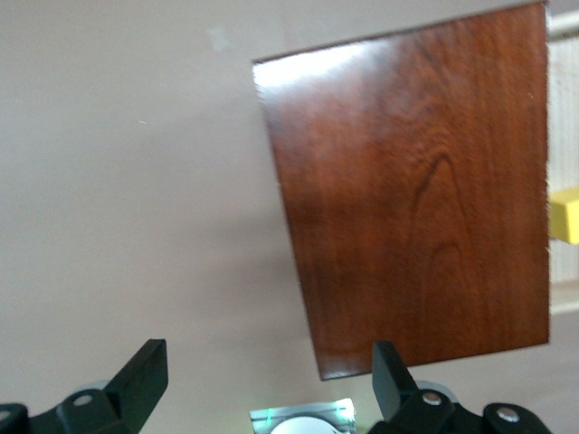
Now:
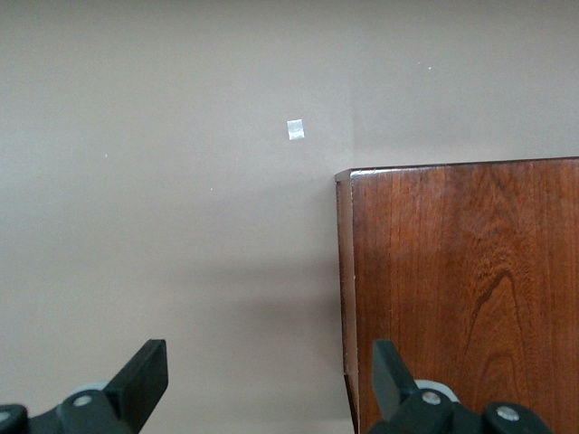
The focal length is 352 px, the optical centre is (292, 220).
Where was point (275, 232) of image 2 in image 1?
[219, 159]
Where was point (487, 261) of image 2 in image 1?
[420, 146]
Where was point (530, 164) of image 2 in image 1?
[460, 23]
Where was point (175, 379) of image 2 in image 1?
[148, 321]
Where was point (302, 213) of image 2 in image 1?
[243, 134]
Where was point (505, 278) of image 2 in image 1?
[442, 161]
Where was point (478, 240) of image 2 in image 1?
[408, 123]
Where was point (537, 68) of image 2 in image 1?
out of view
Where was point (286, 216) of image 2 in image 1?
[227, 140]
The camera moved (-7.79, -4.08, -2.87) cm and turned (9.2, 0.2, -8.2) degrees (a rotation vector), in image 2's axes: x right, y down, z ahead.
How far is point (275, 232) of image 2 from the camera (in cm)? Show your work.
Same point in image 1: (219, 159)
Lens distortion: small
Without the rotation = (219, 159) rotated by (-9.2, -0.2, 8.2) degrees = (224, 206)
Disparity in x = 224 - 275 = -51 px
Pixels from centre = 224 - 292 = -68 px
Depth = (focal length * move right - pixels from centre * move ahead) / disparity = (352 * (-7.79) - (-68) * (-2.87)) / (-51) = (-2742.08 - 195.16) / (-51) = -2937.24 / (-51) = 57.6 cm
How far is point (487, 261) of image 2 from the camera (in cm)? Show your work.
Same point in image 1: (420, 146)
Lens distortion: small
Without the rotation = (420, 146) rotated by (-9.2, -0.2, 8.2) degrees = (422, 222)
Disparity in x = 422 - 487 = -65 px
Pixels from centre = 422 - 292 = 130 px
Depth = (focal length * move right - pixels from centre * move ahead) / disparity = (352 * (-7.79) - 130 * (-2.87)) / (-65) = (-2742.08 - (-373.1)) / (-65) = -2368.98 / (-65) = 36.4 cm
